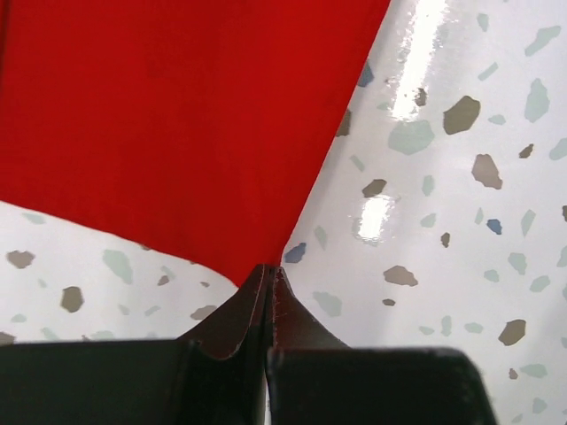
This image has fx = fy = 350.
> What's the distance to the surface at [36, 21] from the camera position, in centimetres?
Estimated at 17.3 centimetres.
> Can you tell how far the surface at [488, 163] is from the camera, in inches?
Roughly 7.3 inches.
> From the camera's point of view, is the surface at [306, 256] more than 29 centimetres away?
no
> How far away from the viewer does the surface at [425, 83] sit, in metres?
Around 0.176 metres.
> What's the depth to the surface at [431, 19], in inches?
6.6 inches or so.
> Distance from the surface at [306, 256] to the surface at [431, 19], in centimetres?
Just about 13.9 centimetres.
